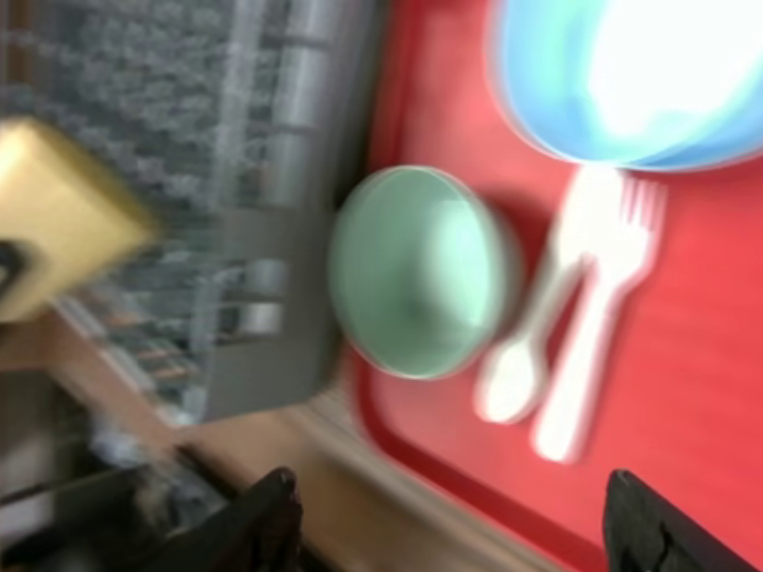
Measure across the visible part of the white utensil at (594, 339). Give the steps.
Real size ≈ 15.5 cm
Edges: (560, 462), (639, 181)
Size in pixels = sqrt((639 - 560)^2 + (462 - 181)^2) = 292 px
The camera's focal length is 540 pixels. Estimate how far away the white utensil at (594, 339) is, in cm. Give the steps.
Depth = focal length * real size / size in pixels = 540 * 15.5 / 292 = 28.7 cm
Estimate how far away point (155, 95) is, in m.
0.50
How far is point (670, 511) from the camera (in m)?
0.07
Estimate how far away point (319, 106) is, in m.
0.34
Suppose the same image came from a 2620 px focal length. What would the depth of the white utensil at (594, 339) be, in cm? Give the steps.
Depth = focal length * real size / size in pixels = 2620 * 15.5 / 292 = 139.1 cm
